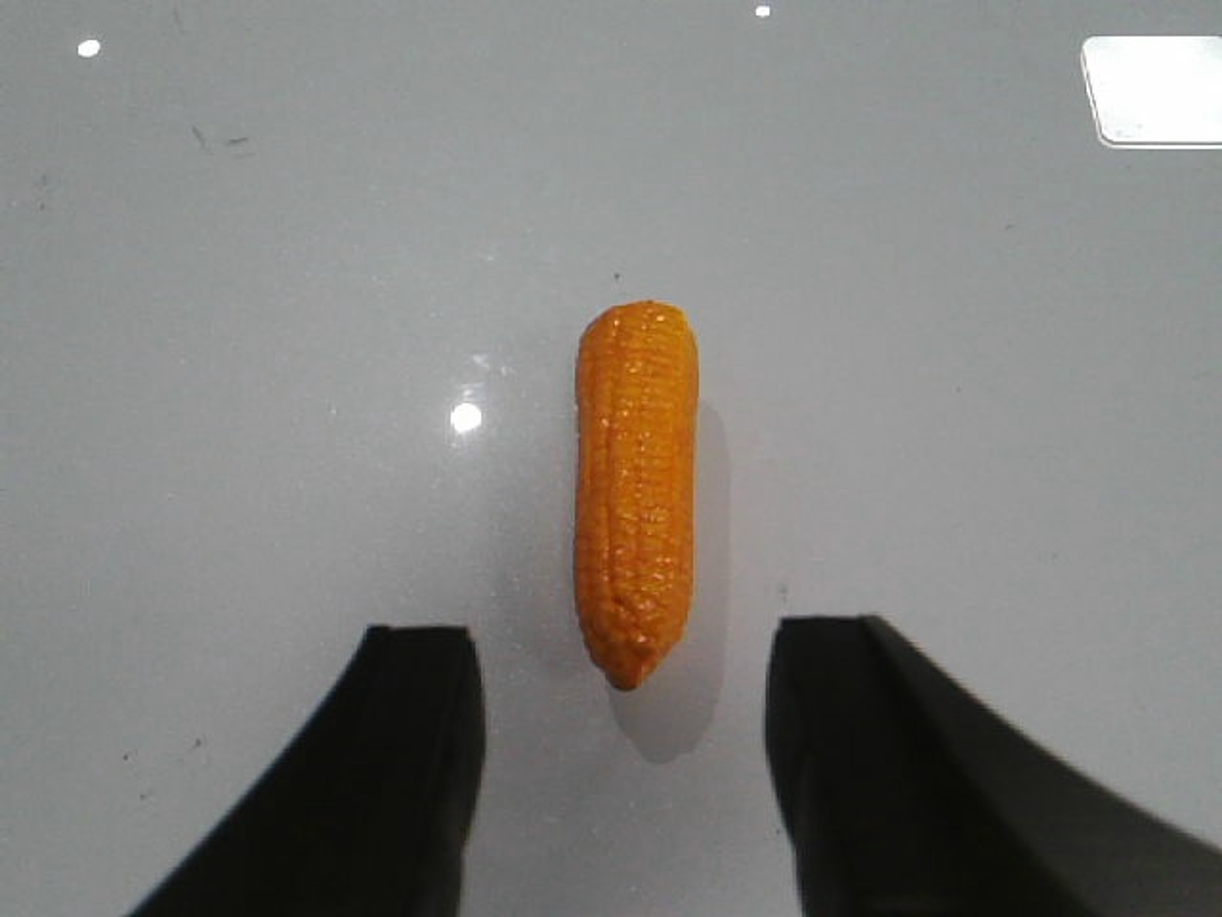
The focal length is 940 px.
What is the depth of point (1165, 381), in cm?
35.2
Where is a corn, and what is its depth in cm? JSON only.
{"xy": [638, 371], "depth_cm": 31.8}
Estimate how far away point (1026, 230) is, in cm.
39.1
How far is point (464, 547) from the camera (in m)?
0.34
